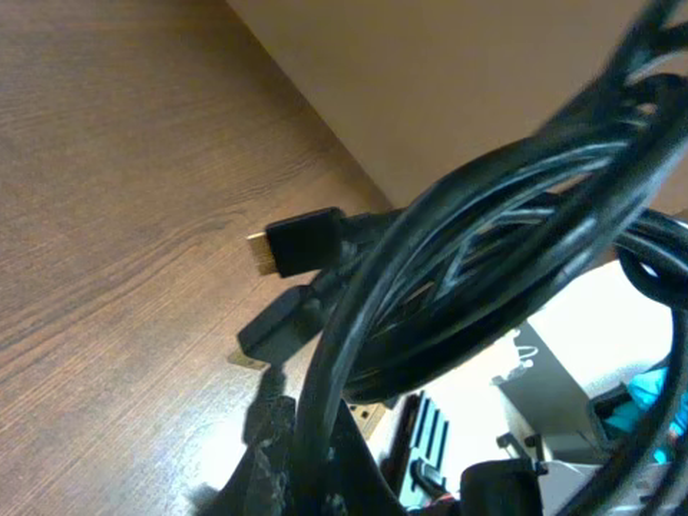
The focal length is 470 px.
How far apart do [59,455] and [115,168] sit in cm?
26.6

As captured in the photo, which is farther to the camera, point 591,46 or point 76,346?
point 591,46

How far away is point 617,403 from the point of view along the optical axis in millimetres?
2283

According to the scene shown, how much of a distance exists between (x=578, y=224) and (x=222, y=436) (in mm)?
361

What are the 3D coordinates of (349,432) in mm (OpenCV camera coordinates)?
(1, 29, 77)

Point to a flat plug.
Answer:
(304, 240)

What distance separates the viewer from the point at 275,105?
0.756 meters

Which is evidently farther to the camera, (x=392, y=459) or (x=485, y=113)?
(x=485, y=113)

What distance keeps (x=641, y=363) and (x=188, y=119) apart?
8.907 ft

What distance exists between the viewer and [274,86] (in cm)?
78.6

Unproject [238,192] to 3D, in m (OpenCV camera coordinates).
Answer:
(-0.130, -0.080, 0.565)

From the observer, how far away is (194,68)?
636mm

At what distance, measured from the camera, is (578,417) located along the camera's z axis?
277.8cm

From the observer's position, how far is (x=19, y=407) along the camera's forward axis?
0.930 feet

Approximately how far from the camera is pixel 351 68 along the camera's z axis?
0.813 meters

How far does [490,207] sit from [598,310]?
2733 mm

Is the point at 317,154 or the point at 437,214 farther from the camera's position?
the point at 317,154

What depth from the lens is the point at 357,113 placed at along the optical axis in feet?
2.772
